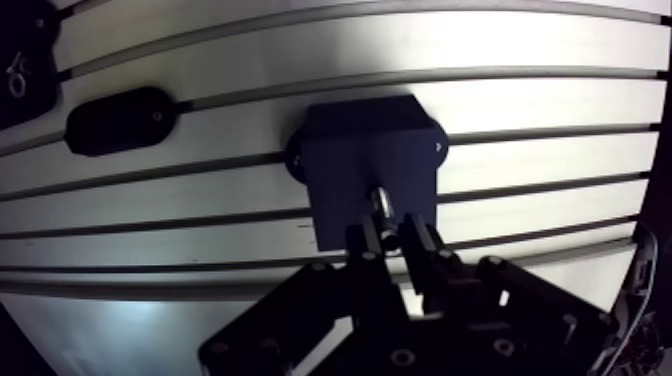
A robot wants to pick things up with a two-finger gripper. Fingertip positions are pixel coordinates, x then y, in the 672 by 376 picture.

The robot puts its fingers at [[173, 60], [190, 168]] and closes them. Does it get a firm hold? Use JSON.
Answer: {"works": false, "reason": "slips"}

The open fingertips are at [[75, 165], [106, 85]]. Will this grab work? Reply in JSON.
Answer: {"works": false, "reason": "slips"}

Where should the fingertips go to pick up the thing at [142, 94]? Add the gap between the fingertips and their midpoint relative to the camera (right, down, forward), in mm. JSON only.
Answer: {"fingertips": [[76, 85], [135, 164]], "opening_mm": 85, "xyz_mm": [-175, -54, 272]}

